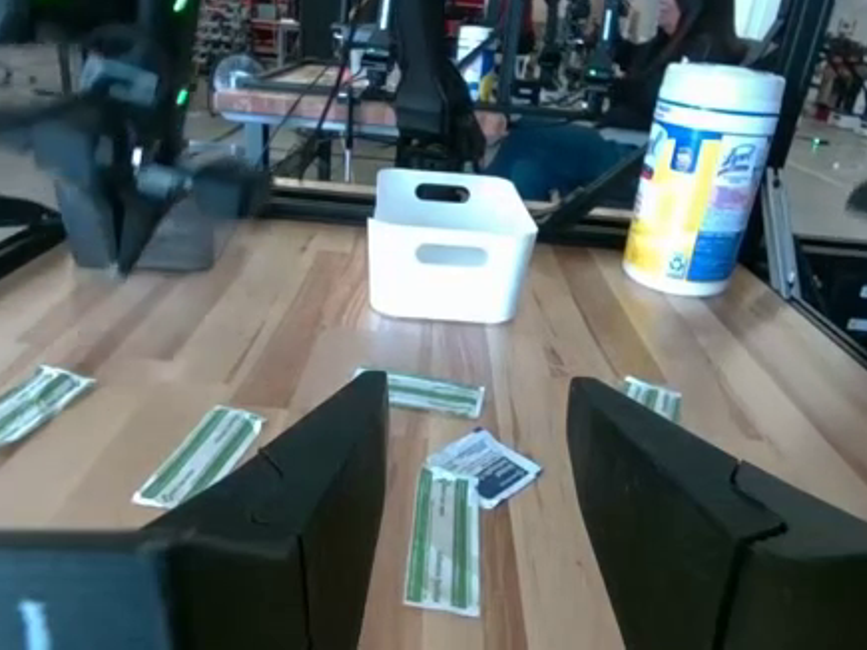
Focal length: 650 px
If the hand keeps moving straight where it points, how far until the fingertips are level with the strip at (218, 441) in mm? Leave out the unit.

225

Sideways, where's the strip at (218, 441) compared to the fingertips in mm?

135 left

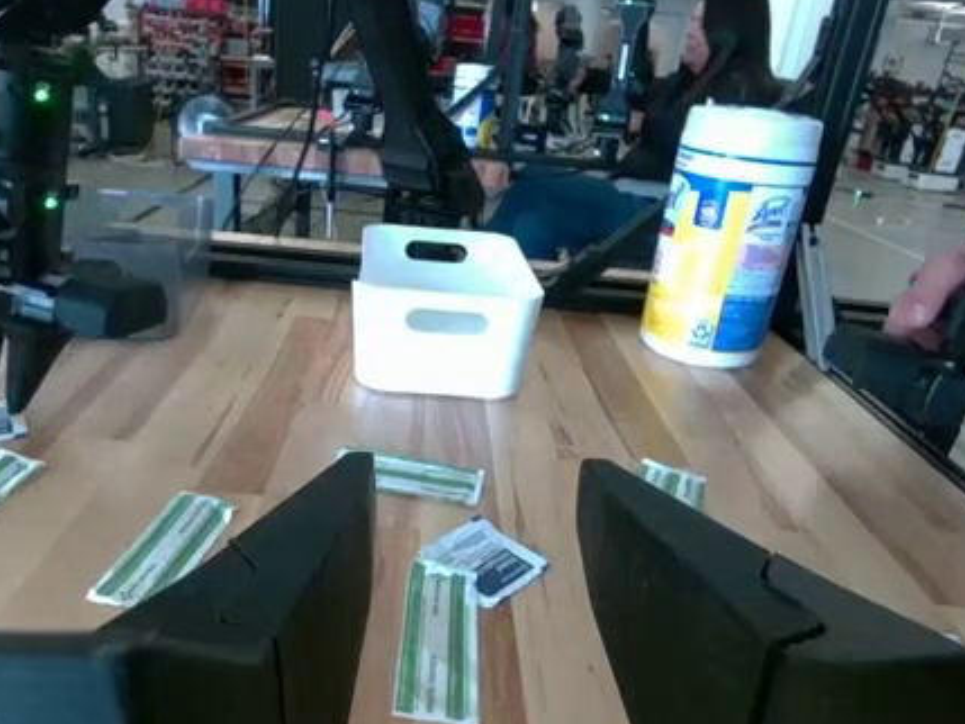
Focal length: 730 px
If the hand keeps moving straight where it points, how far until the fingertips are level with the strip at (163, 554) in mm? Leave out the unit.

207

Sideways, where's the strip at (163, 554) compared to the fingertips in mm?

140 left

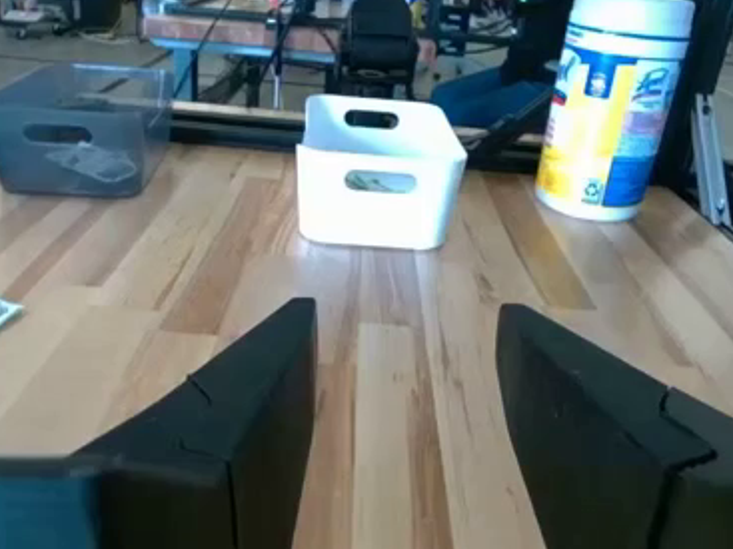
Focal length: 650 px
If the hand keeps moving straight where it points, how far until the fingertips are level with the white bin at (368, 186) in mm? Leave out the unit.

406

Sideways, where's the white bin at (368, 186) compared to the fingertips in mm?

7 left

